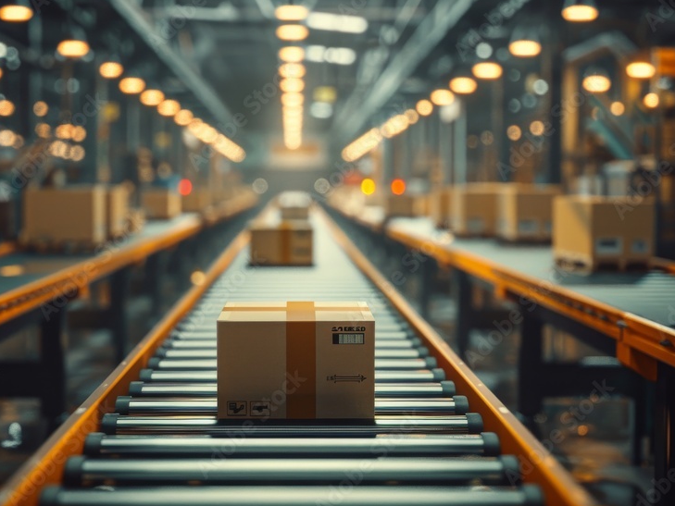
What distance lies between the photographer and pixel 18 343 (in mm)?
10609

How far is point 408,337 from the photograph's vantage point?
4.94 m

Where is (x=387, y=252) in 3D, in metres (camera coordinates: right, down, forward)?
(0.95, -0.02, 16.78)

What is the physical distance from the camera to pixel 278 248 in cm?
865

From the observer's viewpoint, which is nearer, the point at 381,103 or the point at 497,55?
the point at 497,55

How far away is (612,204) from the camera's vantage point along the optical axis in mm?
7032

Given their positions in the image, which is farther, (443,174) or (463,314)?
(443,174)

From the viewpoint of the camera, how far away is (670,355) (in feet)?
13.6

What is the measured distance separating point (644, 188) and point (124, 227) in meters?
6.19

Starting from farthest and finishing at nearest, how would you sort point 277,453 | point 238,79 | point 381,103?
point 238,79 > point 381,103 > point 277,453

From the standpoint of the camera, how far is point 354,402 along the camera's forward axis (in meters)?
3.17

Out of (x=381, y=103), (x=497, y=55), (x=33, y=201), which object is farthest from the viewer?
(x=381, y=103)

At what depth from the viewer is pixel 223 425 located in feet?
10.3

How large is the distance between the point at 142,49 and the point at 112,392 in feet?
39.7

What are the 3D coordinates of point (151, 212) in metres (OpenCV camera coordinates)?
(-3.71, -0.81, 17.36)

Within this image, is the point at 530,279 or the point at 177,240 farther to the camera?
the point at 177,240

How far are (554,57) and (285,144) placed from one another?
39.9 m

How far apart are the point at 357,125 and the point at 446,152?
666 cm

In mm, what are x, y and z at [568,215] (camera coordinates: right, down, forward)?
(1970, -317, 7617)

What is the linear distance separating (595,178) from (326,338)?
7.30 m

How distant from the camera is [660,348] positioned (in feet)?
14.1

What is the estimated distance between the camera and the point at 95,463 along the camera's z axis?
2.69 m

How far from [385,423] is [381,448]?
0.26 metres
